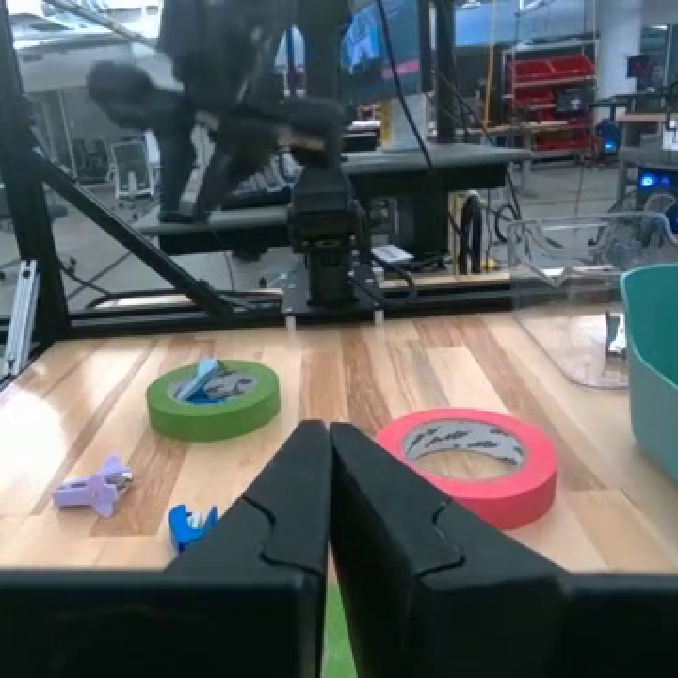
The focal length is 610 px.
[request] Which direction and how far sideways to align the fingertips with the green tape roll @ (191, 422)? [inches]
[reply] left: 3.1 in
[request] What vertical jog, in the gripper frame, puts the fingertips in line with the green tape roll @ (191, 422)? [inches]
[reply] down: 7.3 in
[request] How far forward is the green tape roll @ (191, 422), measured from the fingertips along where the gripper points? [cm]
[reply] 35.4 cm
